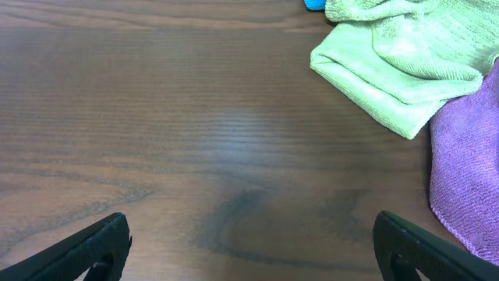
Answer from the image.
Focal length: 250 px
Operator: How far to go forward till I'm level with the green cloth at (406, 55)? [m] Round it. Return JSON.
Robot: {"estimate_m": 0.18}
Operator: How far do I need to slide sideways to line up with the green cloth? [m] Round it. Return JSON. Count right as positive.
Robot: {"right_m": 0.15}
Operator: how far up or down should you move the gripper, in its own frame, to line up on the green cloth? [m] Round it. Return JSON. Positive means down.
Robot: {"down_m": -0.04}
